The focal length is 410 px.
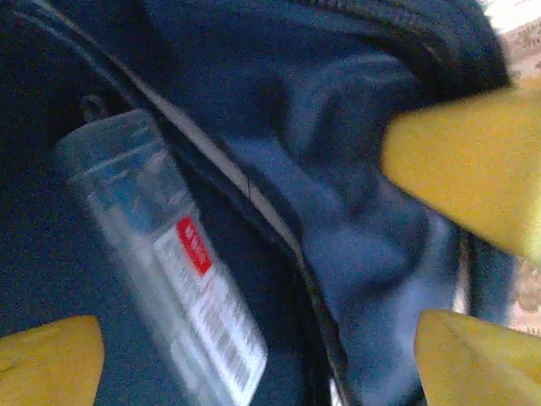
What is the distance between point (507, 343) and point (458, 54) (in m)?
0.057

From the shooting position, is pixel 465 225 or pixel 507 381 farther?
pixel 465 225

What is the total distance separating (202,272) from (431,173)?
0.099m

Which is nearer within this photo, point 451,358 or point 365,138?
point 451,358

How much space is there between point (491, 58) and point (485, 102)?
0.038 feet

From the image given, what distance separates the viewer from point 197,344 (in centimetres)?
15.0

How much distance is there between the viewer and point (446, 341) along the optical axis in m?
0.083

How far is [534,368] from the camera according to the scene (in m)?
0.076

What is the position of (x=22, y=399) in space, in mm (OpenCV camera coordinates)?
(-40, 32, 64)

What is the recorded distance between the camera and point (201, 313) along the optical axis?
0.506 feet

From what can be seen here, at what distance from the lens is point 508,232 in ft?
0.269

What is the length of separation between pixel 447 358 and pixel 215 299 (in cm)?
9.8

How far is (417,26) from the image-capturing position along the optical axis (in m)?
0.078

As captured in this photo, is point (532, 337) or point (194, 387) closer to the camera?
point (532, 337)

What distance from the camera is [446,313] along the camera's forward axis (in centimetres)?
8.9

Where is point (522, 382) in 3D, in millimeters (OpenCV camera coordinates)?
(39, 27, 65)

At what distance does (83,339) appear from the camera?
85mm
